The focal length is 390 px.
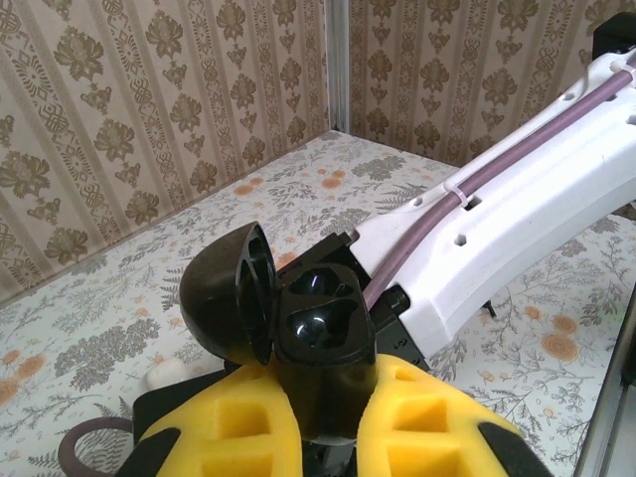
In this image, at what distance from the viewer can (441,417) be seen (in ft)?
0.221

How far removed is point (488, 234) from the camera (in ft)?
0.565

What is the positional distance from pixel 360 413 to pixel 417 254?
10.9 centimetres

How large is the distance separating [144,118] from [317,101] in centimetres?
46.2

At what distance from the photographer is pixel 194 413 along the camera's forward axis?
0.214ft

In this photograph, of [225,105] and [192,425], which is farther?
[225,105]

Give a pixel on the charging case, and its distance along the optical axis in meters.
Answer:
(323,333), 0.085 meters

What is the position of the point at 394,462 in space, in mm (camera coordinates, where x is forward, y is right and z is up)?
(58, 11, -34)

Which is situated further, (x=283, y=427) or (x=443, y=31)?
(x=443, y=31)

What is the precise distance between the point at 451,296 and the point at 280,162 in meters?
0.761

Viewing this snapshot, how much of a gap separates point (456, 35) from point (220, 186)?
577 mm

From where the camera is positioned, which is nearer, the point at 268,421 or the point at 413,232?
the point at 268,421

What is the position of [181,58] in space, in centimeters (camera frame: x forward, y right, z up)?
(68.2, -24.9, 32.1)

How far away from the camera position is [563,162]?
0.572 feet

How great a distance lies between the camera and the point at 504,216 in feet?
0.568

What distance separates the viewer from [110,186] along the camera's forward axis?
26.51 inches

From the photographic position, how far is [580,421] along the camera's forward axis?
405 mm

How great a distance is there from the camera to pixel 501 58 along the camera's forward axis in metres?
0.729
